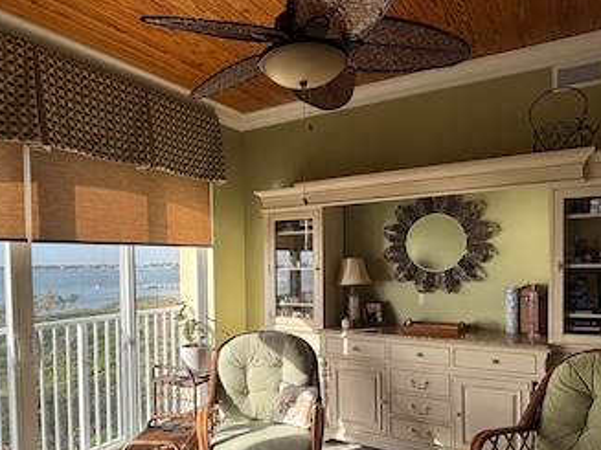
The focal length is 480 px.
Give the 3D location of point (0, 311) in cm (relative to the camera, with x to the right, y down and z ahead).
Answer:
(-184, 53, 275)

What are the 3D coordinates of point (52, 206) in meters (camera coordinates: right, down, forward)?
(-1.49, -0.10, 2.77)

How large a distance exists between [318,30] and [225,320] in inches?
118

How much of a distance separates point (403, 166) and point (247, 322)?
1960 millimetres

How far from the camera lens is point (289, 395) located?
9.52 feet

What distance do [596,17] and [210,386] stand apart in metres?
3.12

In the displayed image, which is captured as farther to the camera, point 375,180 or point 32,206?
point 375,180

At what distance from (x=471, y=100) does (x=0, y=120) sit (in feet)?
9.68

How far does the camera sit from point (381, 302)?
3.86 m

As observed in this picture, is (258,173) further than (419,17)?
Yes

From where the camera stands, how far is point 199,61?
3.26 metres

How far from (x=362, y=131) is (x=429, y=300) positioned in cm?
141

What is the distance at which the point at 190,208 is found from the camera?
378 cm

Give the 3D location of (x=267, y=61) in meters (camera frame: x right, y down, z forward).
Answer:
(-0.11, -0.50, 1.57)

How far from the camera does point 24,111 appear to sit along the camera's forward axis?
2576 millimetres

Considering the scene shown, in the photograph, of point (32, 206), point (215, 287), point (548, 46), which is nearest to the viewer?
point (32, 206)

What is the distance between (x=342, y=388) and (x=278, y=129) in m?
2.25

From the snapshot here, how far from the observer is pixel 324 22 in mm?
1577

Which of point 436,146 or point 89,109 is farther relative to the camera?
point 436,146

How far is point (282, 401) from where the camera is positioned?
2.91m

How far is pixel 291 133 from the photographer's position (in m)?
4.23

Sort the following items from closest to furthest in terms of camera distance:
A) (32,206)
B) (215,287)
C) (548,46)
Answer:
(32,206), (548,46), (215,287)

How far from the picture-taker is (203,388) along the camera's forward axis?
3.91m
